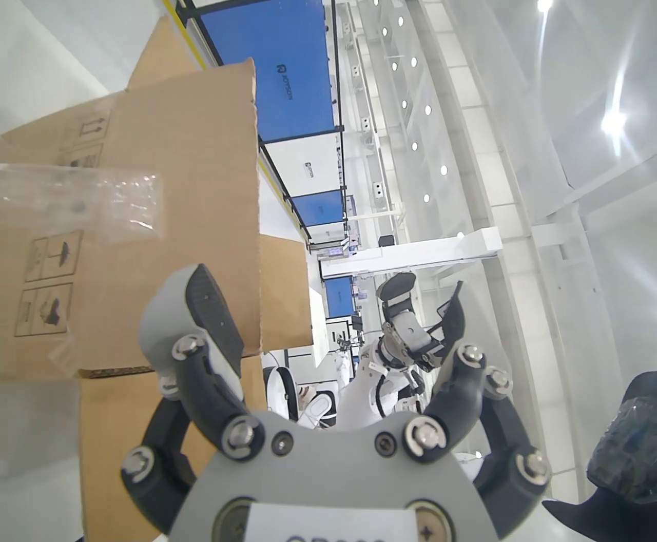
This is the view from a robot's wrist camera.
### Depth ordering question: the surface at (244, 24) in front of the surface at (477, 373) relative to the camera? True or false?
false

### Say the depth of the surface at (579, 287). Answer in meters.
Roughly 4.55m from the viewpoint.

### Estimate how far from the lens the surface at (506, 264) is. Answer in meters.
The camera is 5.41m from the surface at (506, 264).

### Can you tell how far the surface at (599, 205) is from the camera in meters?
It's about 3.94m away.

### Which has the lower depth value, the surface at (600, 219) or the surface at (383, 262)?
The surface at (600, 219) is nearer the lens.

